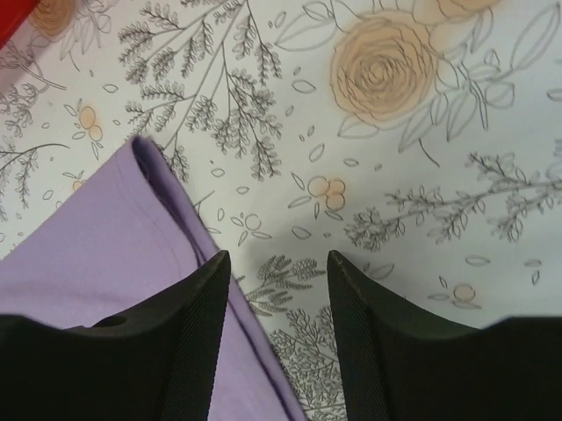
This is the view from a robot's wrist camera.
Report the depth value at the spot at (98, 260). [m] 0.208 m
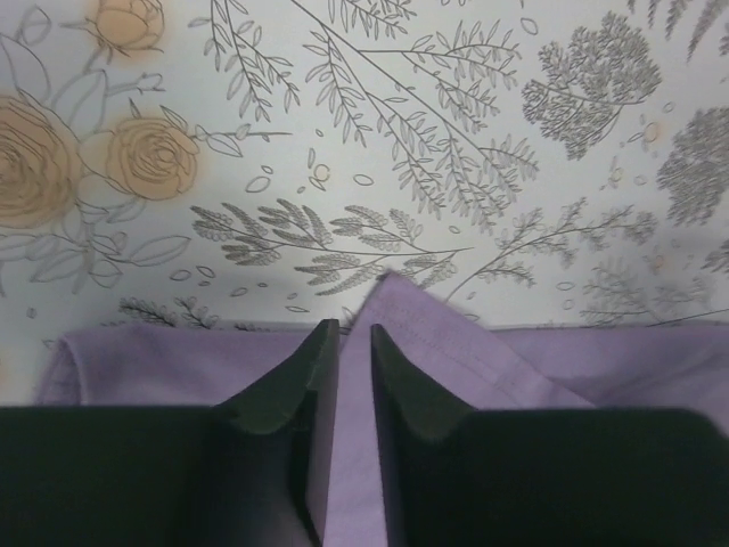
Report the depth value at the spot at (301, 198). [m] 0.163 m
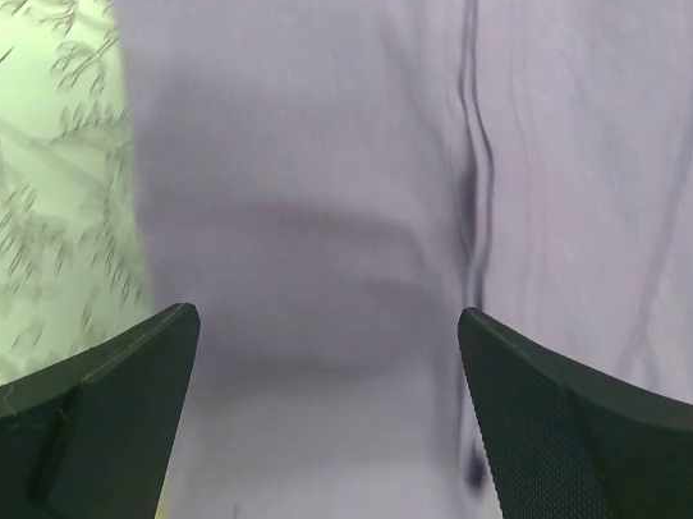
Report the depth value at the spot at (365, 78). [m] 0.170 m
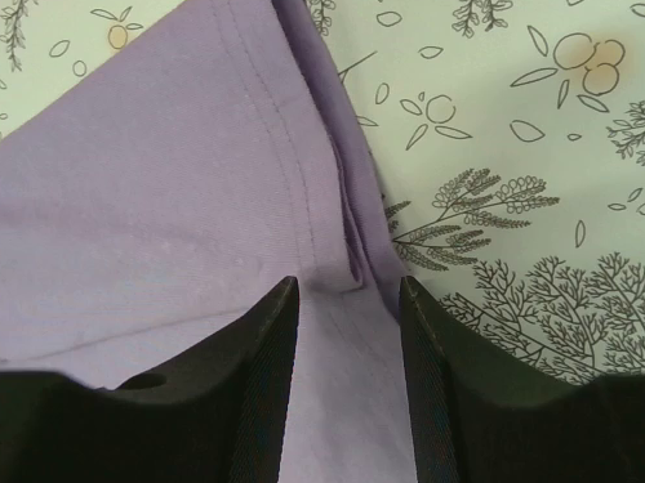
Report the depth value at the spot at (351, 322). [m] 0.166 m
